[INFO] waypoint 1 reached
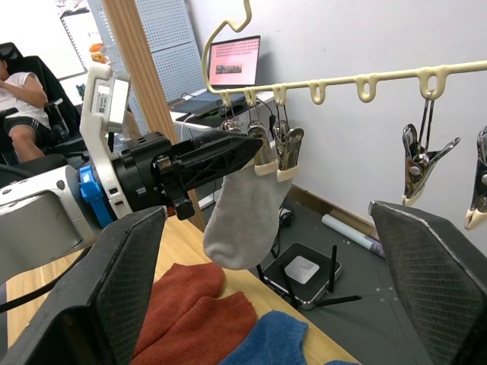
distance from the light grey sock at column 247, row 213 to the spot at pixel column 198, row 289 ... 15.6 cm.
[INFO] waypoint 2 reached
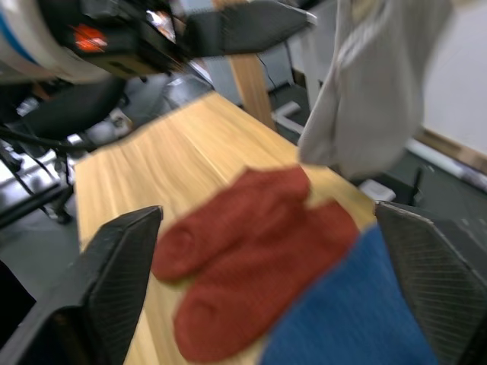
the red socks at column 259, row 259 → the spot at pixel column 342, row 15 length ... 21.9 cm.
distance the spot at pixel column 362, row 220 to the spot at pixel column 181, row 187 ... 25.6 cm.
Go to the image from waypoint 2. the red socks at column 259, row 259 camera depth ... 29.5 cm.
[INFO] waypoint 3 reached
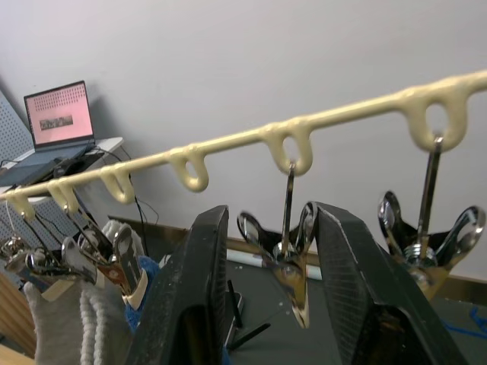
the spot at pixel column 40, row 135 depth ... 119.7 cm.
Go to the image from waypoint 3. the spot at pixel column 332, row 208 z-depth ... 9.5 cm.
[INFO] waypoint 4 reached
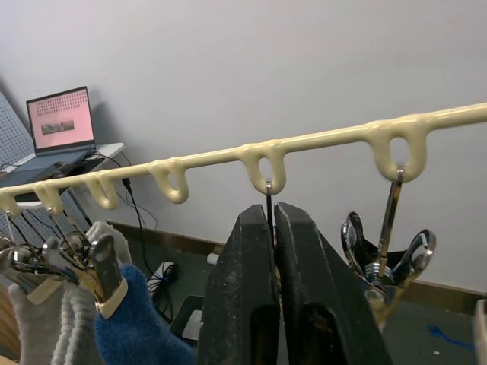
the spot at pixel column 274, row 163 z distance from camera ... 10.8 cm.
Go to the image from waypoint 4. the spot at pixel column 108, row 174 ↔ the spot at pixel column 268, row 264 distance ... 9.9 cm.
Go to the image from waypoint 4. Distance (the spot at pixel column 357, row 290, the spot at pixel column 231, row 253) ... 3.0 cm.
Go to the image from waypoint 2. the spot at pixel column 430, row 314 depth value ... 7.4 cm.
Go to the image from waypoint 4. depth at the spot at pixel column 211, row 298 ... 6.4 cm.
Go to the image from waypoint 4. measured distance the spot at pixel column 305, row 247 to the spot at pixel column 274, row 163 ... 4.2 cm.
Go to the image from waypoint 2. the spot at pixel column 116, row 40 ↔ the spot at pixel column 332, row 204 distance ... 25.3 cm.
